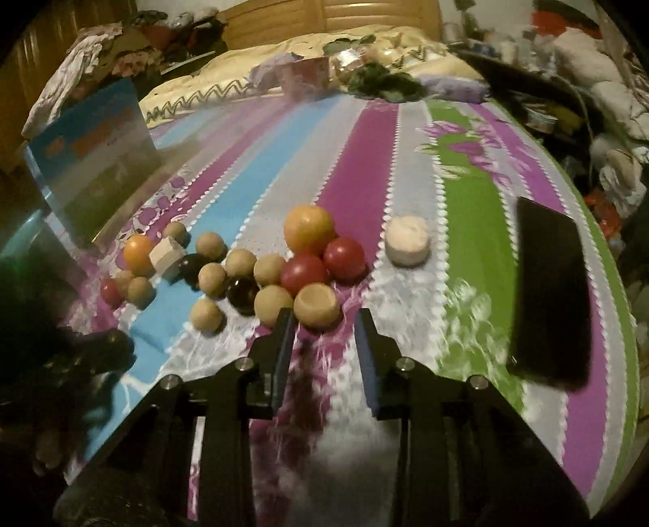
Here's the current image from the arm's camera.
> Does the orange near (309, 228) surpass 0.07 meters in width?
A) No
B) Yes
A)
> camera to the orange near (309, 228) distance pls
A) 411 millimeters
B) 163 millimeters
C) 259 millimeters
B)
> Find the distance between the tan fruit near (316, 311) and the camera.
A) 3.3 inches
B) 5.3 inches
B)
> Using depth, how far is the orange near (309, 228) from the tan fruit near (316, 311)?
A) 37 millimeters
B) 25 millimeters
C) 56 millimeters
C)
